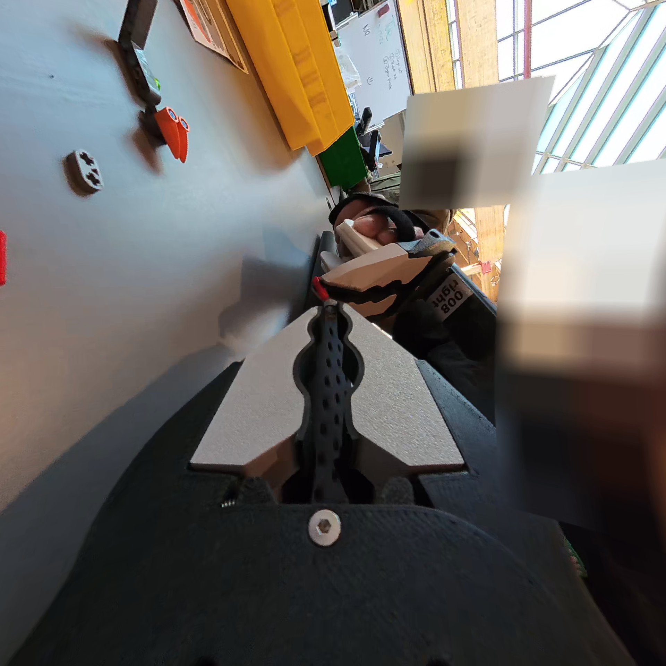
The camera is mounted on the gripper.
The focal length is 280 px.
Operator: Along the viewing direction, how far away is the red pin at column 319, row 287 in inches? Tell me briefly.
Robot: 6.2 inches or so.
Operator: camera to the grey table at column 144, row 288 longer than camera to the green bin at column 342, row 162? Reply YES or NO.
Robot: NO
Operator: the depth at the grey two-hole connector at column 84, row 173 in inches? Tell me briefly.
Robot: It's roughly 4.1 inches from the lens.
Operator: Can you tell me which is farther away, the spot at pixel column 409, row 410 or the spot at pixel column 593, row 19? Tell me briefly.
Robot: I'd go with the spot at pixel column 593, row 19.
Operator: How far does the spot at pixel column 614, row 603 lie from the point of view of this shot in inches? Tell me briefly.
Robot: Looks like 8.4 inches.
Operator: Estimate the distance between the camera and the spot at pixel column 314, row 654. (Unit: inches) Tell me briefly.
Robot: 1.5 inches or so.
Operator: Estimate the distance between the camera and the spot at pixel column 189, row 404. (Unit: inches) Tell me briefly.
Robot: I'd say 3.1 inches.
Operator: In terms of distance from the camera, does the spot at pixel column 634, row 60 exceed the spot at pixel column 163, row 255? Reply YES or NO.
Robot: YES
